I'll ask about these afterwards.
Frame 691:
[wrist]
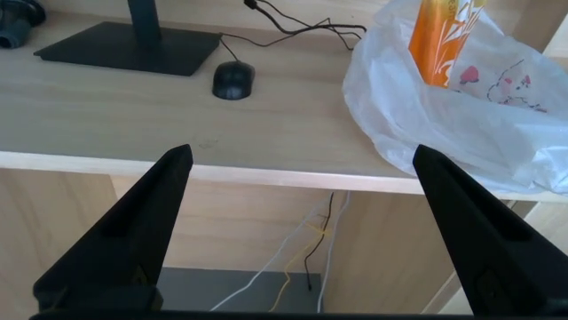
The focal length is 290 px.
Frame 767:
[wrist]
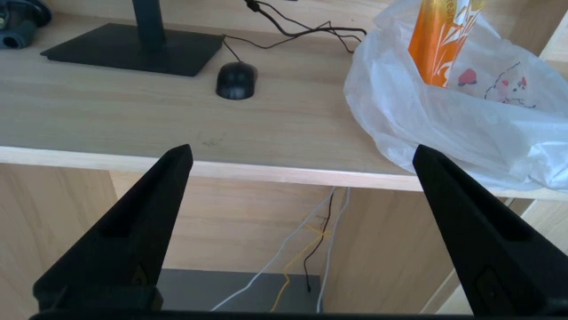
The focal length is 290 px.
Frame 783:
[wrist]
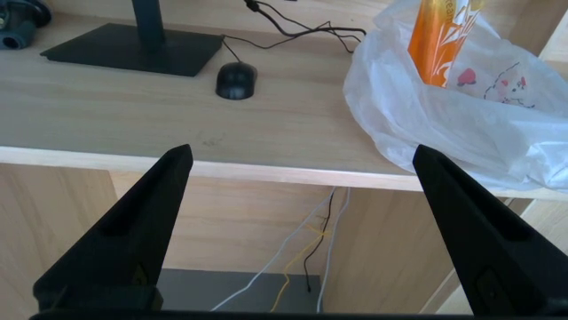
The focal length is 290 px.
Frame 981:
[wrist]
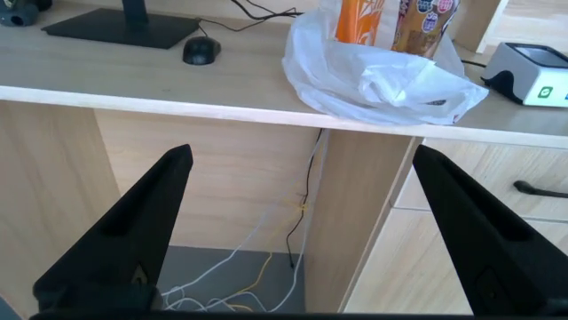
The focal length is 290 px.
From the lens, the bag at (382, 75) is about 253 mm away.
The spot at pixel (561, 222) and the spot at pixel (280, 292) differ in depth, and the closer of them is the spot at pixel (561, 222).
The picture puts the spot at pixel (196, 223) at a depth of 1127 mm.
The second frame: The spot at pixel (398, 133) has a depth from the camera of 277 mm.
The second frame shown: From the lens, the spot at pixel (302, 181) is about 283 mm away.
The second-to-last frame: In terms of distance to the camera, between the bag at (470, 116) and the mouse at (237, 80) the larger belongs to the mouse.
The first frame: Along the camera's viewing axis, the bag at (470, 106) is 205 mm out.
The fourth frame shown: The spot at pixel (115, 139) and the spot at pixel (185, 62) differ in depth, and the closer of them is the spot at pixel (185, 62).
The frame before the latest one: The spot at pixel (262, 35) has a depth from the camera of 596 mm.
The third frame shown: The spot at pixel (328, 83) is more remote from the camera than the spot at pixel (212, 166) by 161 mm.
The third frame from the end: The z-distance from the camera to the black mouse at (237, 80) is 369 mm.
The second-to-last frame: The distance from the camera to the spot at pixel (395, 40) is 322 mm.
